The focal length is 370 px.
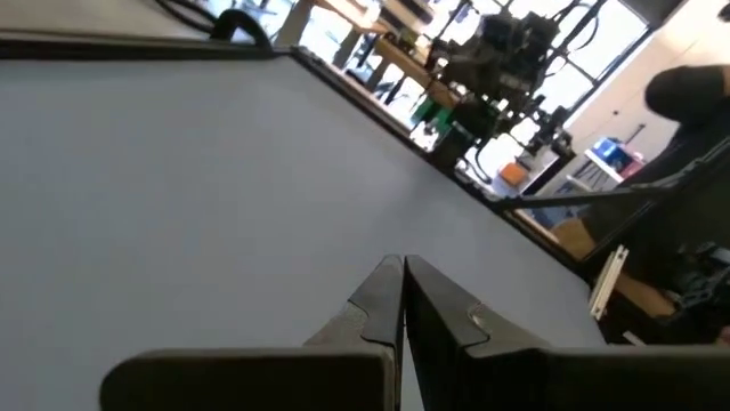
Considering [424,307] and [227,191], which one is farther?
[227,191]

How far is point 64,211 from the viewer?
21.9cm

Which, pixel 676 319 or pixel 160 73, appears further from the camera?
pixel 676 319

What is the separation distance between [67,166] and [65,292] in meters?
0.103

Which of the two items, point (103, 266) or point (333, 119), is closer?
point (103, 266)

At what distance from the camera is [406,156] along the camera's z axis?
0.723 metres

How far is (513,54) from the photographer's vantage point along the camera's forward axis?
54.5cm

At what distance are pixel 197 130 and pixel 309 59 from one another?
46.2 centimetres

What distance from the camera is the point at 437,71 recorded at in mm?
599

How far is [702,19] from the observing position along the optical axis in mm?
3294

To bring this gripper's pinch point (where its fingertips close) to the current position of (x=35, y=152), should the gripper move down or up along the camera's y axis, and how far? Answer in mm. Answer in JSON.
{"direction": "up", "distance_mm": 56}

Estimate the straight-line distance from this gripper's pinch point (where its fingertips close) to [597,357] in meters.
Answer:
0.076

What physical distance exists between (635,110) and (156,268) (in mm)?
4601

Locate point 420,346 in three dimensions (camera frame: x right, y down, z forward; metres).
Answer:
(0.012, 0.031, 0.084)

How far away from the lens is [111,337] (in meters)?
0.183

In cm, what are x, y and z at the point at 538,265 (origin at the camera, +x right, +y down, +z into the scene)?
(32.7, 10.8, 70.5)

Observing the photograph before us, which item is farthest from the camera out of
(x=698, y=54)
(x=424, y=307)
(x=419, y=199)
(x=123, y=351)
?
(x=698, y=54)

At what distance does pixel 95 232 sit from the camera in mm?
221

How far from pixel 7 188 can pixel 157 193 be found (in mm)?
82

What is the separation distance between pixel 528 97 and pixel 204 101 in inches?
17.12

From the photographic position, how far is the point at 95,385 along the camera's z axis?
165 millimetres

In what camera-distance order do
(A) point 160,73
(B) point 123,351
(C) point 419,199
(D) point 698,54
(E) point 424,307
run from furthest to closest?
1. (D) point 698,54
2. (C) point 419,199
3. (A) point 160,73
4. (B) point 123,351
5. (E) point 424,307

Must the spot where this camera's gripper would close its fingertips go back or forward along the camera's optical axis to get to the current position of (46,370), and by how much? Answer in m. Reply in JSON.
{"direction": "forward", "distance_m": 0.049}

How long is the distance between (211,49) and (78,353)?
1.516 feet

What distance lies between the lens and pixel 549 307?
585 millimetres

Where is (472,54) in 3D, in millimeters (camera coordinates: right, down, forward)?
(161, -238, 565)

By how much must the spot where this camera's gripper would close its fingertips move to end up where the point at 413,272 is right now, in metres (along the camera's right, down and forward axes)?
(0.001, -0.003, -0.018)
